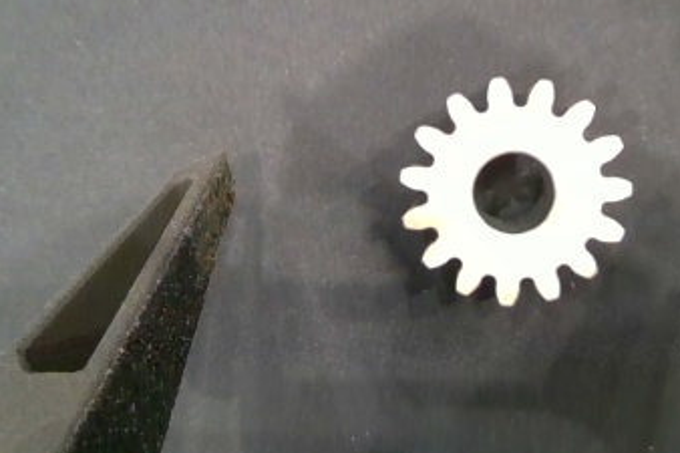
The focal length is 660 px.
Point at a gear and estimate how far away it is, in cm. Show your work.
Location: (516, 129)
Edges: (423, 192), (630, 192)
Size in pixels = 630 - 423 = 207 px
Physical size: about 3.9 cm
Depth = focal length * physical size / size in pixels = 660 * 3.9 / 207 = 12.4 cm
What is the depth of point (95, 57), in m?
0.148
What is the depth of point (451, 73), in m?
0.143
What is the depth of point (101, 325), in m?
0.086
